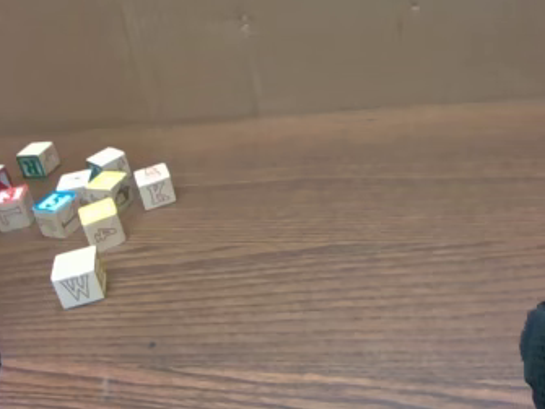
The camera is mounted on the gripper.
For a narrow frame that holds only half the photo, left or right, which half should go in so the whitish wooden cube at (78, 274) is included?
Left
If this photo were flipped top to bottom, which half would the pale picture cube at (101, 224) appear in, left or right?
Left
